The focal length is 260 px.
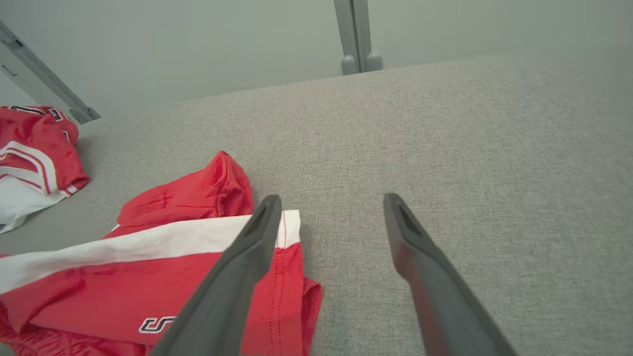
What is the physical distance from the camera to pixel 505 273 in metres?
0.161

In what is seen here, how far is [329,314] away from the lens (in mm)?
172

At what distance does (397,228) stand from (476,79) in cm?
29.1

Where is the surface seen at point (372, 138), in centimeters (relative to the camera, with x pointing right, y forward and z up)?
(5.8, 26.3, 4.0)

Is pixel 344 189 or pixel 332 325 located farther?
pixel 344 189

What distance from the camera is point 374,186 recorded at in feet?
0.736

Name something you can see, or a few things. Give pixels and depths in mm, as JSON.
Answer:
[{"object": "grey metal post", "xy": [361, 30], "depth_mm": 626}]

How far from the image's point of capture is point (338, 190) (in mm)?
230

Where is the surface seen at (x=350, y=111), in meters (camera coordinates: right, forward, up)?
(0.040, 0.304, 0.078)

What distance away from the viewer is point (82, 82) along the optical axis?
866mm

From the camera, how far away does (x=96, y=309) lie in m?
0.170

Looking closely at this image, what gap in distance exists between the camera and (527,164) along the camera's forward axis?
20.4 cm

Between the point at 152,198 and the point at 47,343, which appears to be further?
the point at 152,198

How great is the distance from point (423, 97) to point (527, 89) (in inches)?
4.11

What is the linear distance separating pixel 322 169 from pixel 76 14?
903 mm

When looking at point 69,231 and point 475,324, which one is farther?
point 69,231

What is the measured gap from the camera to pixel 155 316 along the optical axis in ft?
0.515

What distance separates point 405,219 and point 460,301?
1.36 inches
